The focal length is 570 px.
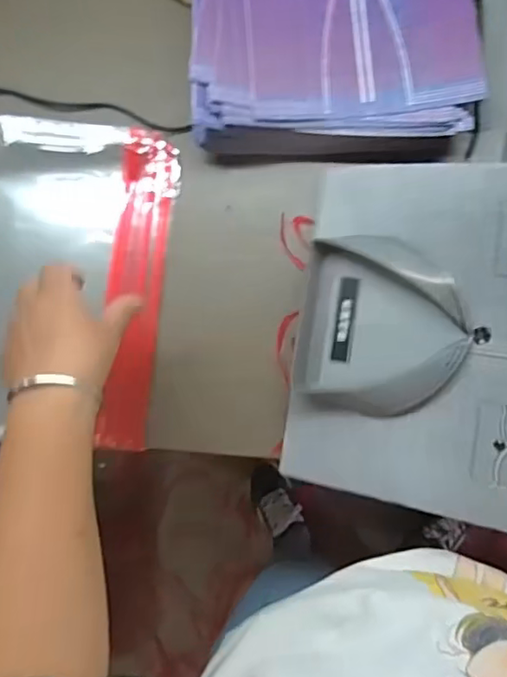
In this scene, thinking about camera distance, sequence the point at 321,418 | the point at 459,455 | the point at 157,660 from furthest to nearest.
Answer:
the point at 157,660, the point at 321,418, the point at 459,455

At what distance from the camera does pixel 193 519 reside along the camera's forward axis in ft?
4.21

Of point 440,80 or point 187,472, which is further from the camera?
point 187,472

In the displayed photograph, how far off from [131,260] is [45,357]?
179mm

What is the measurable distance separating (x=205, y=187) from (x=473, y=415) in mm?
323

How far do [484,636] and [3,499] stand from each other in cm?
27.8

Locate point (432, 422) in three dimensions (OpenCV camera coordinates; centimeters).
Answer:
(14.5, 6.7, 46.1)

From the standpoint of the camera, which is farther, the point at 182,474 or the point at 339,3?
the point at 182,474

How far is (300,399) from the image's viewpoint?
513 millimetres

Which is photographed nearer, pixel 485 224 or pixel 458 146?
pixel 485 224

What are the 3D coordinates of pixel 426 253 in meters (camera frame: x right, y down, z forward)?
(0.148, -0.073, 0.476)

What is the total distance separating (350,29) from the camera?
1.659 ft

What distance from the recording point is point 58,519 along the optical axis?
1.171ft

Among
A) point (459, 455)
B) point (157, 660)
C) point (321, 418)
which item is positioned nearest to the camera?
point (459, 455)

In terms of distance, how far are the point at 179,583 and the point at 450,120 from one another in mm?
1109

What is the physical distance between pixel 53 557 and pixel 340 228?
343 mm

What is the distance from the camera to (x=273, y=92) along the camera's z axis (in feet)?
1.65

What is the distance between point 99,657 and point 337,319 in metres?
0.30

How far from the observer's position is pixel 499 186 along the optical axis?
1.449 ft

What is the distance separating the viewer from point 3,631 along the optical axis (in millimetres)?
328

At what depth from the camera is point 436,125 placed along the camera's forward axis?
49.6cm

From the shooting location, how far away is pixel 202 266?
555mm

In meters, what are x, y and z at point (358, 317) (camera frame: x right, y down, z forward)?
(0.093, -0.019, 0.501)
